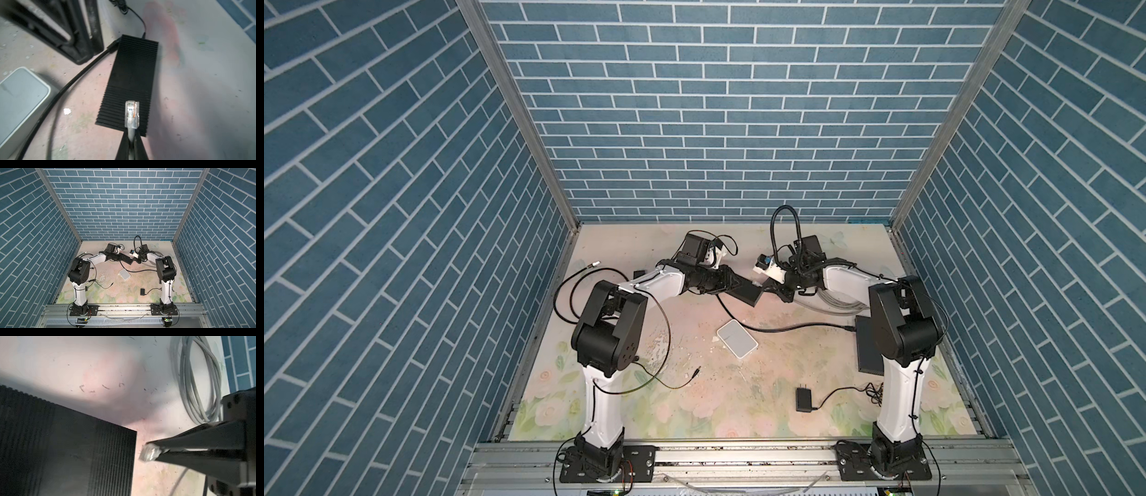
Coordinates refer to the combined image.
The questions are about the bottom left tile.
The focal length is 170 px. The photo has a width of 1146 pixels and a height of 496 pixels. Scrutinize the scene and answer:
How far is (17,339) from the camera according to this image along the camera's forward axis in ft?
0.454

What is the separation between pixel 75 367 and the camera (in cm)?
17.2

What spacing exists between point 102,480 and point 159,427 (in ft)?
0.449

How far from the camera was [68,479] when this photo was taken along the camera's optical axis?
4.99 inches

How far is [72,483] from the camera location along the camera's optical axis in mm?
128

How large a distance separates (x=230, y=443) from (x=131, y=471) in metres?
0.094

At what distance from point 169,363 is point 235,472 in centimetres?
21.4

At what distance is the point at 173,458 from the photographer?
0.147 metres

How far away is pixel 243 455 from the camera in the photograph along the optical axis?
0.404 feet

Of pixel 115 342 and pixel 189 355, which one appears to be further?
pixel 189 355

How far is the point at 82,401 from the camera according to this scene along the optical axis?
17.2cm

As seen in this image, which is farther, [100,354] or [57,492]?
[100,354]

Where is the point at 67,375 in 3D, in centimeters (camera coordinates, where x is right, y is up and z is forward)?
(-5.9, 3.6, 16.5)

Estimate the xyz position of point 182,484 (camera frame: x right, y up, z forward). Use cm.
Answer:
(9.5, -11.3, 29.3)

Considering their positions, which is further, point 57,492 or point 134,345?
point 134,345

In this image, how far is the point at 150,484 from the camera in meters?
0.233
